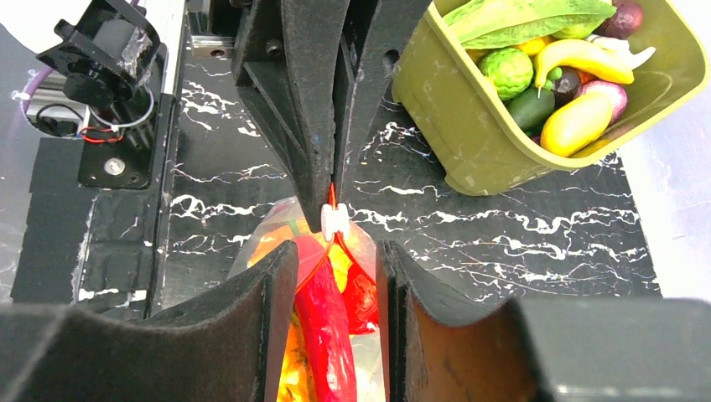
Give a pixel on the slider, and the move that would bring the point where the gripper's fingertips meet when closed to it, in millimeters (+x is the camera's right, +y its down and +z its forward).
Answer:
(334, 219), offset (-1, -11, 0)

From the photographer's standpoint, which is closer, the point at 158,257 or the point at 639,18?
the point at 158,257

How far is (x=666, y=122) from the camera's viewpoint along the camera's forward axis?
578 millimetres

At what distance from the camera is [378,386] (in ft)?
1.324

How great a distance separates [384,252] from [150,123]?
39.6 cm

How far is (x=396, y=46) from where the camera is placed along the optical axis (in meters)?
0.129

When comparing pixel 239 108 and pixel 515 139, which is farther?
pixel 239 108

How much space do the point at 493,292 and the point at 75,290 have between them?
0.477 metres

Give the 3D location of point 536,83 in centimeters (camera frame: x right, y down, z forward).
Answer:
(25.2, -17.0, 50.5)

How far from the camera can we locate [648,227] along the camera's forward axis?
588 mm

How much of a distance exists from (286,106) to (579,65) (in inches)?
21.31

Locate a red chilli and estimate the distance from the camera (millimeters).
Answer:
(327,327), 210 millimeters

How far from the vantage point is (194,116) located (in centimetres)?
44.5

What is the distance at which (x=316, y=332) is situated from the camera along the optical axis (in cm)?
21.0

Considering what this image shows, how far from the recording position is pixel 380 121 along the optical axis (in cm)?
51.4

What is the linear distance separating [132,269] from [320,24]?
371 millimetres

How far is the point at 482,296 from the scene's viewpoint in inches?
18.59

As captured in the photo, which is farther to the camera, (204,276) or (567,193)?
(567,193)

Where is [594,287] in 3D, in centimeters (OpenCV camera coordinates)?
(34.8, 12.1, 52.5)
